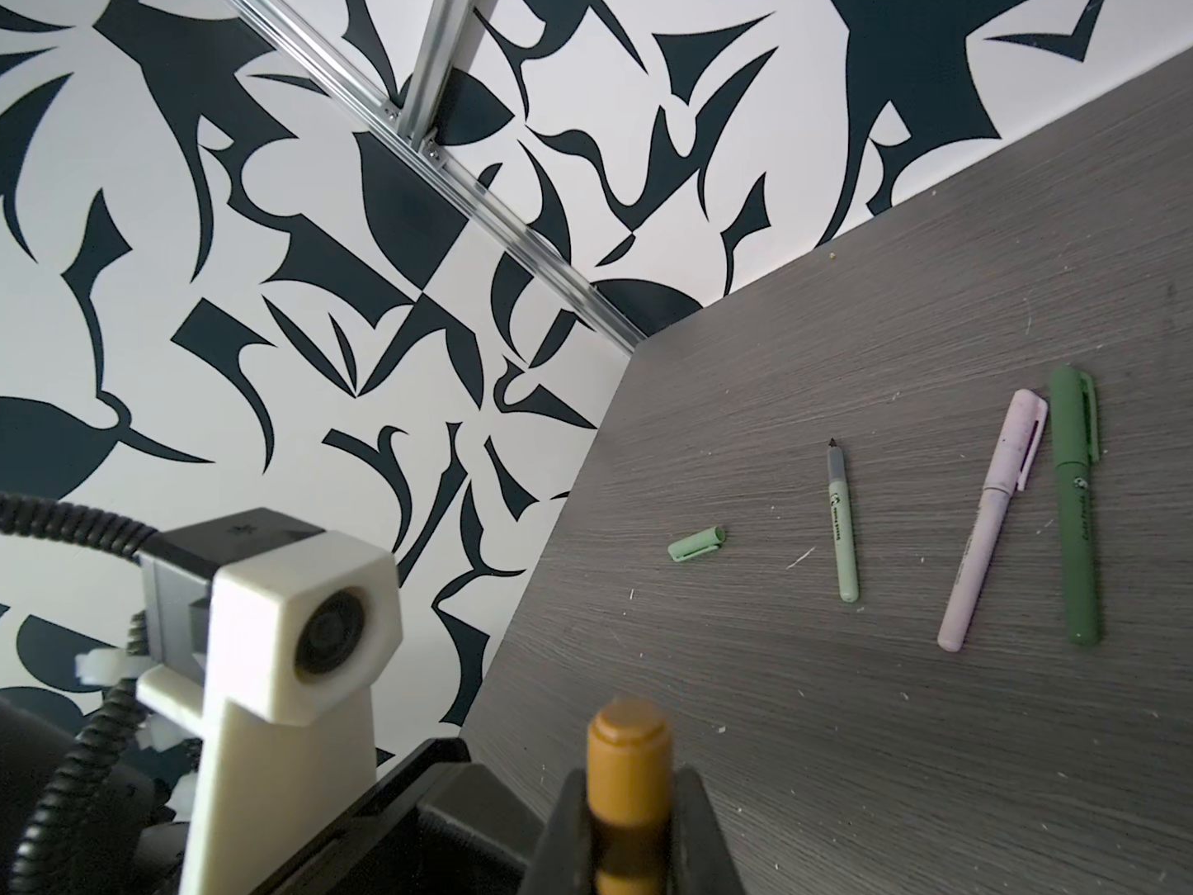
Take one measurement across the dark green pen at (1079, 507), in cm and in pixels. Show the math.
Real span ~ 13.4 cm
Edges: (1071, 368), (1087, 645)
Apparent span = sqrt((1087 - 1071)**2 + (645 - 368)**2) = 277 px
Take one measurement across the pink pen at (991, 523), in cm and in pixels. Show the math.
Real span ~ 13.6 cm
Edges: (950, 651), (1034, 393)
Apparent span = sqrt((1034 - 950)**2 + (651 - 393)**2) = 271 px
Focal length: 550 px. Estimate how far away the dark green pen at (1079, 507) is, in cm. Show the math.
Distance from the camera = focal length * real span / apparent span = 550 * 13.4 / 277 = 26.6 cm
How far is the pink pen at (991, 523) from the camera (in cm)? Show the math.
Distance from the camera = focal length * real span / apparent span = 550 * 13.6 / 271 = 27.6 cm
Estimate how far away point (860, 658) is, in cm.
30.5
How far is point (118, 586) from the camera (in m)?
0.56
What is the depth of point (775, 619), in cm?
36.6
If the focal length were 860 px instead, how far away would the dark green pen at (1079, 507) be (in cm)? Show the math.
Distance from the camera = focal length * real span / apparent span = 860 * 13.4 / 277 = 41.6 cm
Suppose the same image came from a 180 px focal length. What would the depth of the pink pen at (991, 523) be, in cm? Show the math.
Distance from the camera = focal length * real span / apparent span = 180 * 13.6 / 271 = 9.0 cm
